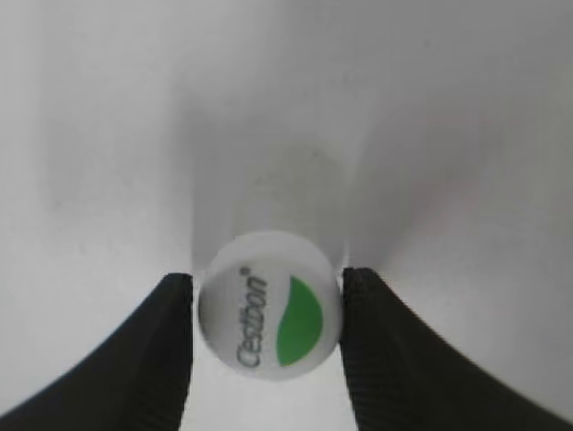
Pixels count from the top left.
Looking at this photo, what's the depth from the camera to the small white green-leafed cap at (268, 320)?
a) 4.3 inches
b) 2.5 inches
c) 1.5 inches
a
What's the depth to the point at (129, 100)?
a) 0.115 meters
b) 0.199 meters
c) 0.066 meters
a
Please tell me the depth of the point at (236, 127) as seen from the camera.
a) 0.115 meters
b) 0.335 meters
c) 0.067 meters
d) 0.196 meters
a
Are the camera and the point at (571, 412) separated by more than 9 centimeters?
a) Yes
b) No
a
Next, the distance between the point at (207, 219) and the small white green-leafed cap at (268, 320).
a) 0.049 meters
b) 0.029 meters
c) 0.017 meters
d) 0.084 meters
b
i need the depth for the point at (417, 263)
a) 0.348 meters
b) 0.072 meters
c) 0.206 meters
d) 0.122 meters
d
